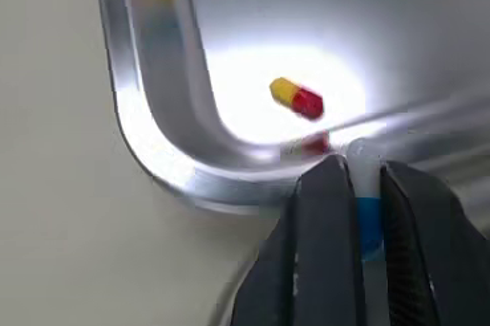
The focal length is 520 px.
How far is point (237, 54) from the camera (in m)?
0.198
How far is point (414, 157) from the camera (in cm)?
15.6
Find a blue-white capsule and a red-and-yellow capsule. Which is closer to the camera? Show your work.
Blue-white capsule: pixel (371, 176), depth: about 10.0 cm
Red-and-yellow capsule: pixel (291, 94), depth: about 18.8 cm
Depths: 10.0 < 18.8
Closer: blue-white capsule
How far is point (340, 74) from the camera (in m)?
0.194
